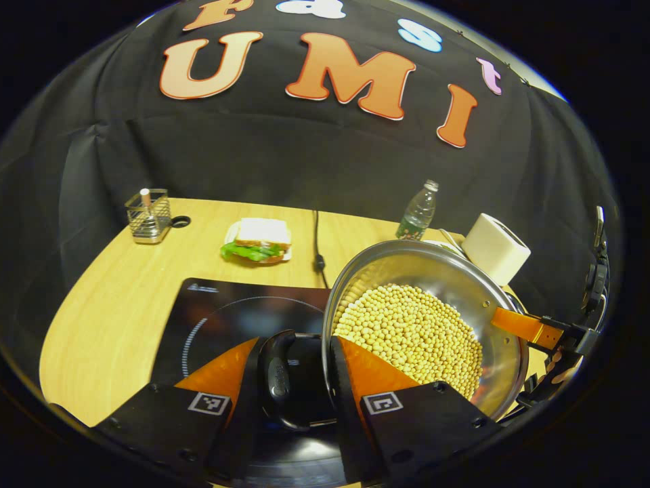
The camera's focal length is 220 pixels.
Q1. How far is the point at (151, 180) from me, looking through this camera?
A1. 50.9cm.

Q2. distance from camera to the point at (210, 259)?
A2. 32.7cm.

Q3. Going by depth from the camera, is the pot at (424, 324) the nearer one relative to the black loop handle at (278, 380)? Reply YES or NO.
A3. NO.

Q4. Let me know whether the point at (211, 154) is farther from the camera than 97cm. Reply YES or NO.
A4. NO.

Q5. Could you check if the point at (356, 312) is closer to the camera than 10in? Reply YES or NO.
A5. YES.

